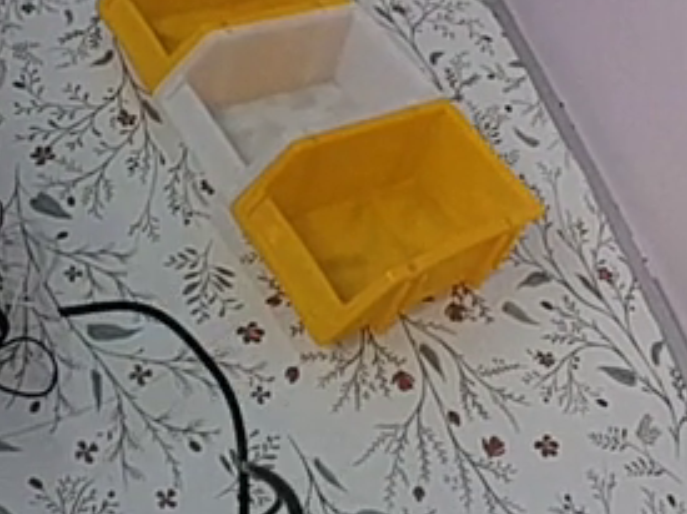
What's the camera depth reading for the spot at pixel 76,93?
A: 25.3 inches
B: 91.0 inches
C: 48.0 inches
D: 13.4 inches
A: 25.3 inches
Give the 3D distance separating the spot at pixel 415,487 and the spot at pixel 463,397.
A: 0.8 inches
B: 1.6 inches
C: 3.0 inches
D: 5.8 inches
C: 3.0 inches
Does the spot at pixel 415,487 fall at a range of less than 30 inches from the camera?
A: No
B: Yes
B: Yes
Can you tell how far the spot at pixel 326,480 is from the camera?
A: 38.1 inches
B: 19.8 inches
B: 19.8 inches
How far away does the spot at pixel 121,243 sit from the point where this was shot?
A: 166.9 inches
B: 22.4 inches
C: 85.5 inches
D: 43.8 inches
B: 22.4 inches
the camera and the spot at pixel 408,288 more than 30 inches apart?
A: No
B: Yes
A: No
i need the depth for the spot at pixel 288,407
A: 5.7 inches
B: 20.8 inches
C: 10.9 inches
B: 20.8 inches
